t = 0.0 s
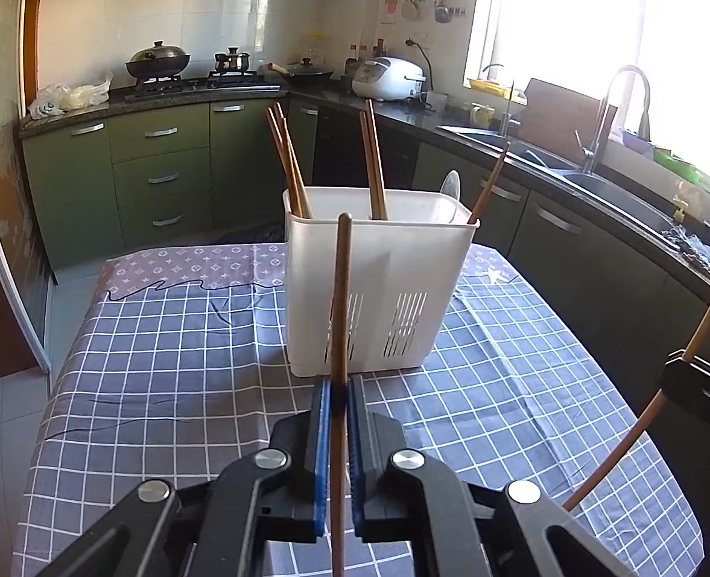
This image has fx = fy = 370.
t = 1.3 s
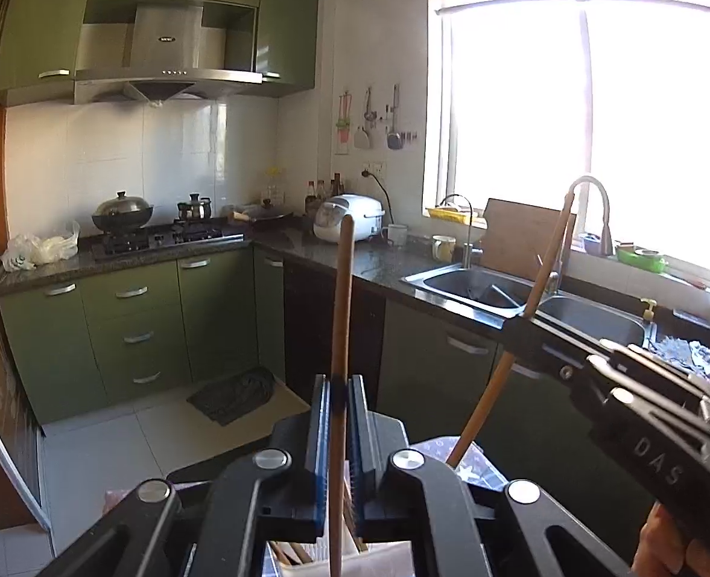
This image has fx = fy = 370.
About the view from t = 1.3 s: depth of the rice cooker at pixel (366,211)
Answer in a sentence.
The estimated depth of the rice cooker at pixel (366,211) from the camera is 168 cm.

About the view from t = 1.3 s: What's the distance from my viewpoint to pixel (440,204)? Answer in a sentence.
Pixel (440,204) is at a depth of 161 cm.

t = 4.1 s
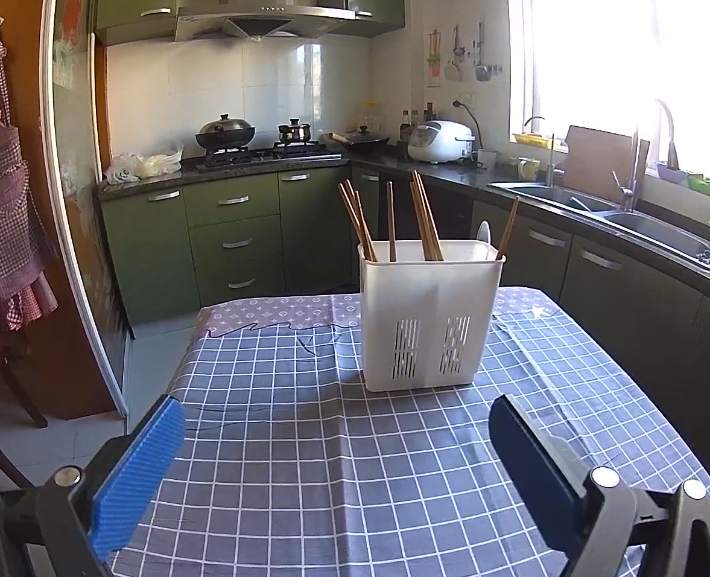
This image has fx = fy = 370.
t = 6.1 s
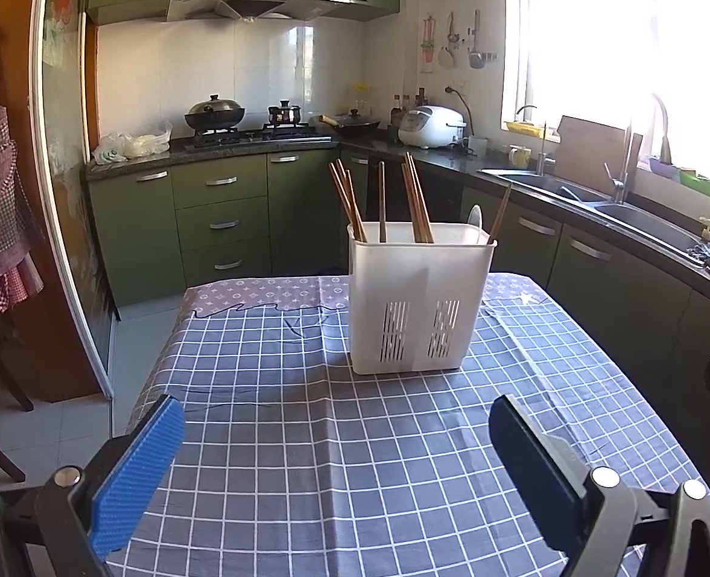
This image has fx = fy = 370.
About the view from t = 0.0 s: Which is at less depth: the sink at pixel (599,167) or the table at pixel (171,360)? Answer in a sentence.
Depth-wise, of the sink at pixel (599,167) and the table at pixel (171,360), the nearer is the table.

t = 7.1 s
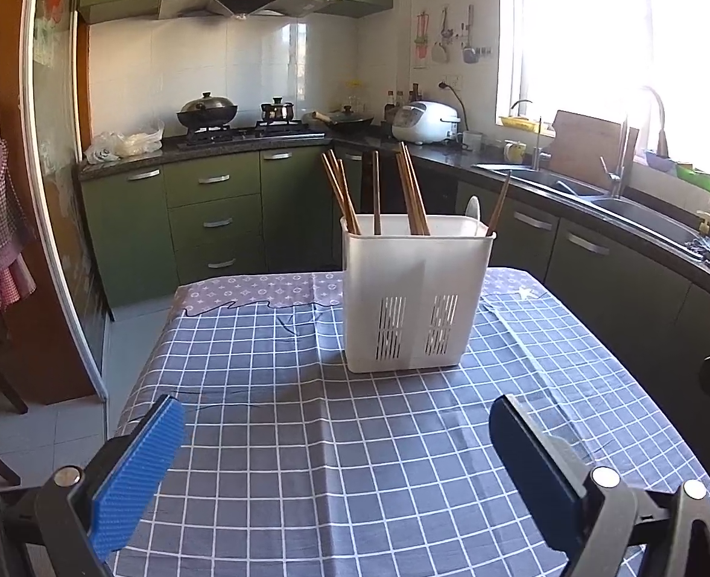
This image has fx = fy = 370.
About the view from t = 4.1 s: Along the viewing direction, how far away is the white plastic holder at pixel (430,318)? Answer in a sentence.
The white plastic holder at pixel (430,318) sits 36 cm from the camera.

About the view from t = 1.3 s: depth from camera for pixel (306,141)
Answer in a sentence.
The camera is separated from pixel (306,141) by 209 cm.

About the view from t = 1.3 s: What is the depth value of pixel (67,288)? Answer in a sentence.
The picture puts pixel (67,288) at a depth of 119 cm.

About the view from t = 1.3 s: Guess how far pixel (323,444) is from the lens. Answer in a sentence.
Looking through the camera, pixel (323,444) is about 9 cm away.

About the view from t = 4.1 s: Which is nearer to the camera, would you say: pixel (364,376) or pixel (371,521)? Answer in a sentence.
Of pixel (364,376) and pixel (371,521), the one in front from the camera's view is pixel (371,521).

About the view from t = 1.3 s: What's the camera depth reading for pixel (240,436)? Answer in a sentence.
Pixel (240,436) lies at roughly 153 cm from the camera.

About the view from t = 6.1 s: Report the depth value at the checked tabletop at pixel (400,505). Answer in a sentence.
The camera is separated from the checked tabletop at pixel (400,505) by 26 cm.

